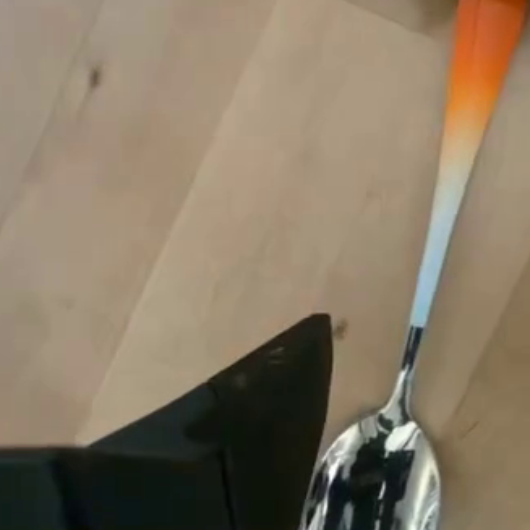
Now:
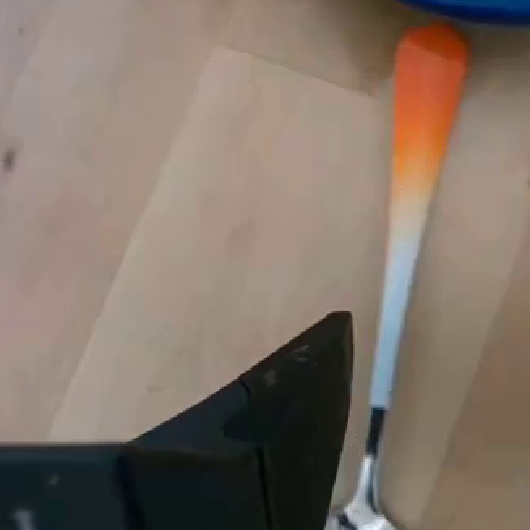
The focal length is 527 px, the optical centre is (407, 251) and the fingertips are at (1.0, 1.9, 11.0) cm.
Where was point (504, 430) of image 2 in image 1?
[529, 359]
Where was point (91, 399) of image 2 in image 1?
[163, 303]
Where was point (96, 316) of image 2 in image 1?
[171, 225]
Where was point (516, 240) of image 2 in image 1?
out of view
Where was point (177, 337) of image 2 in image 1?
[242, 250]
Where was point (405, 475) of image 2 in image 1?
[436, 385]
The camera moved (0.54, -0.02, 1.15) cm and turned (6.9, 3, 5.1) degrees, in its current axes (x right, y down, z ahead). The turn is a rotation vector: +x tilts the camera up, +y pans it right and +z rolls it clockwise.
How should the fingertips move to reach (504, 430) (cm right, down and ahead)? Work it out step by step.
Same point in image 1: (529, 359)
Lens distortion: small
Corrected for the turn = (529, 359) rotated by (-6.9, -3, -5.1) degrees = (516, 415)
Parallax in y = 415 − 430 = -15 px
Pixels from centre = 415 − 251 = 164 px
Depth = (focal length × move down − pixels from centre × move ahead) ÷ parallax = (527 × (-0.02) − 164 × 1.15) ÷ (-15) = (-10.54 − 188.6) ÷ (-15) = -199.14 ÷ (-15) = 13.3 cm
Right of the camera = (x − centre x) × depth ÷ focal length = (504 − 407) × 13.3 ÷ 527 = 2.4 cm
Down from the camera = (y − centre y) × depth ÷ focal length = (430 − 251) × 13.3 ÷ 527 = 4.5 cm
Offset = (right, down, depth) − fingertips = (2.4, 4.5, 13.3) − (1.0, 1.9, 11.0) = (1.4, 2.6, 2.3) cm
If I closed now, would that point be between the fingertips? no
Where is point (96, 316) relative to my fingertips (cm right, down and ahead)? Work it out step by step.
Same point in image 1: (171, 225)
Lens distortion: small
Corrected for the turn = (171, 225) rotated by (-6.9, -3, -5.1) degrees = (138, 312)
Parallax in x = 138 − 96 = 42 px
Pixels from centre = 138 − 407 = -269 px
Depth = (focal length × move right − pixels from centre × move ahead) ÷ parallax = (527 × 0.54 − (-269) × 1.15) ÷ 42 = (284.58 − (-309.35)) ÷ 42 = 593.93 ÷ 42 = 14.1 cm
Right of the camera = (x − centre x) × depth ÷ focal length = (96 − 407) × 14.1 ÷ 527 = -8.3 cm
Down from the camera = (y − centre y) × depth ÷ focal length = (316 − 251) × 14.1 ÷ 527 = 1.7 cm
Offset = (right, down, depth) − fingertips = (-8.3, 1.7, 14.1) − (1.0, 1.9, 11.0) = (-9.3, -0.2, 3.1) cm
If I closed now, would that point be between the fingertips? no
